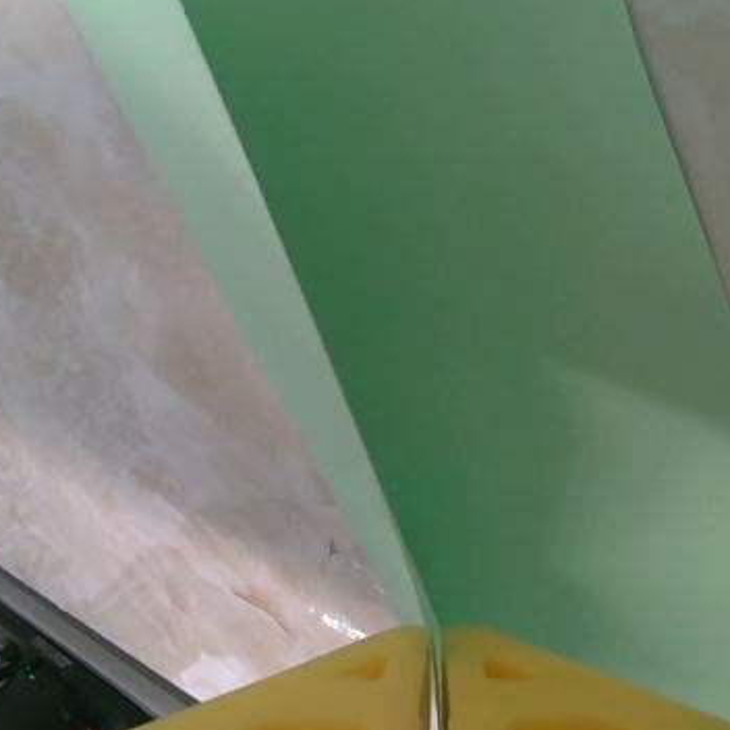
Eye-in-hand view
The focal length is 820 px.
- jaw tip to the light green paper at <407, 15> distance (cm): 7.7
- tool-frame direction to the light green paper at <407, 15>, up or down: up
